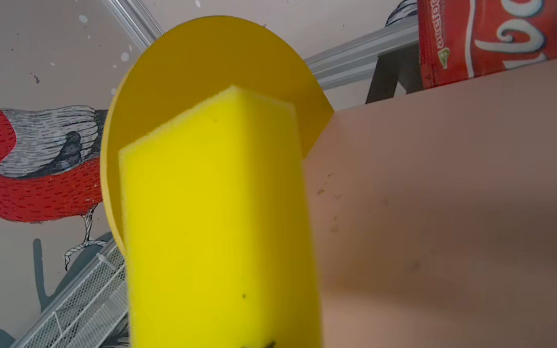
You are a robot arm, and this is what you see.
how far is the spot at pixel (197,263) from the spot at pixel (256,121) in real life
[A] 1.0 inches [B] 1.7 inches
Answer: B
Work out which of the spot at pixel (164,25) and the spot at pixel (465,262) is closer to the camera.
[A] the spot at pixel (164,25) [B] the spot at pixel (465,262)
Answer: B
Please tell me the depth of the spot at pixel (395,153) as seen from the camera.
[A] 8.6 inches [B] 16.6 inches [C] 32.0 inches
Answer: A
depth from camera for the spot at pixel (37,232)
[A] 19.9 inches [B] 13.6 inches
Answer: A
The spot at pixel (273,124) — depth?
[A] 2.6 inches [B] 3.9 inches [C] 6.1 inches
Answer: B
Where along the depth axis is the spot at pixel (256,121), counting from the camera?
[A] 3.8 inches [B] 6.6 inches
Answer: A
